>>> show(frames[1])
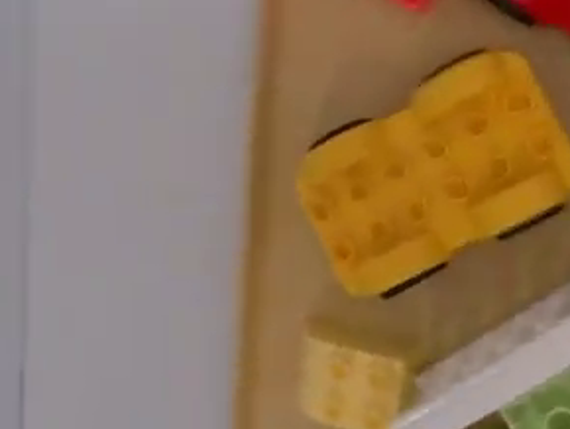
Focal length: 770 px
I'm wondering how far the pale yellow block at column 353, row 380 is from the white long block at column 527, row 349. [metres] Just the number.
0.077
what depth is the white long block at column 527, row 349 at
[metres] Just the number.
0.232
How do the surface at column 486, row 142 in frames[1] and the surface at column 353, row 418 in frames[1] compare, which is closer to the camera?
surface at column 486, row 142 in frames[1]
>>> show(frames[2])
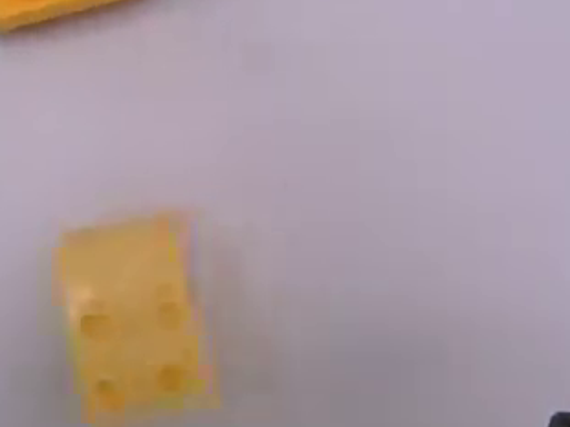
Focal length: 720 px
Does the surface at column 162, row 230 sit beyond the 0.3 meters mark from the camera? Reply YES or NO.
NO
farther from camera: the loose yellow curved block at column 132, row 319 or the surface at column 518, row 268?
surface at column 518, row 268
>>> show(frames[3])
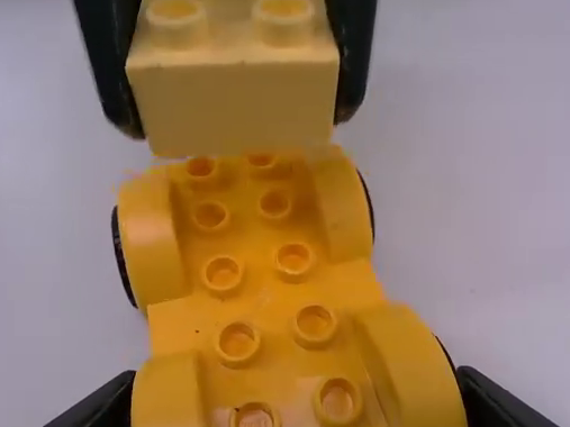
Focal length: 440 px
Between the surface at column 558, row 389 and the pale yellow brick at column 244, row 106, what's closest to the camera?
pale yellow brick at column 244, row 106
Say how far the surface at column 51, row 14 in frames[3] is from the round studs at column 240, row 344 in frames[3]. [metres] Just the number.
0.198
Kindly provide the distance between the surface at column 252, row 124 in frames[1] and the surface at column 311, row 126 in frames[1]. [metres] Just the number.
0.024
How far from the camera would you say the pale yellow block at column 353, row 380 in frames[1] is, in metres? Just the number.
0.287
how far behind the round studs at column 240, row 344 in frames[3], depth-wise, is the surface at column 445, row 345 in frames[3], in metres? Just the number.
0.027
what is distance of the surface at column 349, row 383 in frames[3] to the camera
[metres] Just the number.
0.076
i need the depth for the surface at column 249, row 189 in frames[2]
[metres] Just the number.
0.198
